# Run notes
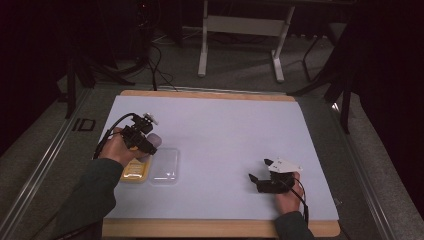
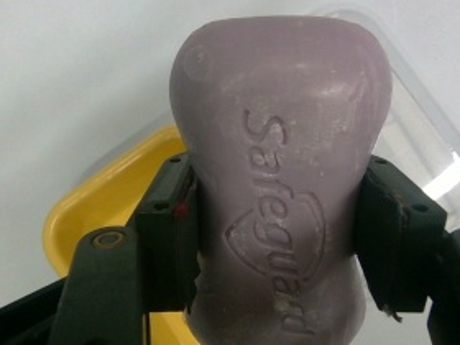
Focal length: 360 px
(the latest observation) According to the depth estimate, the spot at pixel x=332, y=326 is 3.1 inches from the camera.
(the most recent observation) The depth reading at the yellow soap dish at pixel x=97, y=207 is 6.9 inches.
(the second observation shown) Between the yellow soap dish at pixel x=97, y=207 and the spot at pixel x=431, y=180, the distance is 6.7 inches.
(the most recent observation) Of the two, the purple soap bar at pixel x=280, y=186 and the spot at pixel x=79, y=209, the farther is the spot at pixel x=79, y=209.
